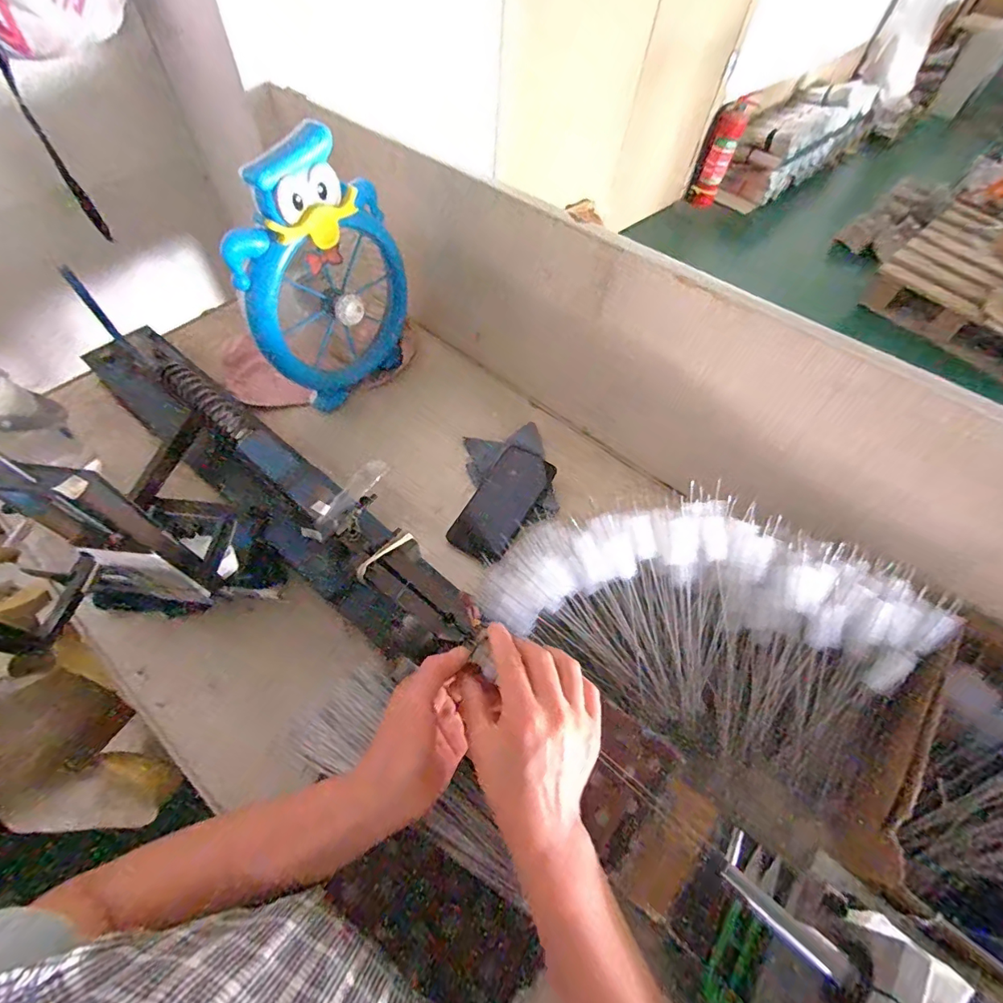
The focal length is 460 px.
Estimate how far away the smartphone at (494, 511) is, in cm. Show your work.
Edge pixels: (536, 453), (471, 558)
Actual span across the view ≈ 16.0 cm
Span in the image = √((536 - 471)² + (558 - 453)²) = 123 px
Distance = focal length × actual span / span in the image = 460 × 16.0 / 123 = 59.8 cm
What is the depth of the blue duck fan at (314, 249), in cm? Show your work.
Edge pixels: (268, 149), (360, 385)
Actual span across the view ≈ 33.1 cm
Span in the image = √((360 - 268)² + (385 - 149)²) = 253 px
Distance = focal length × actual span / span in the image = 460 × 33.1 / 253 = 60.2 cm
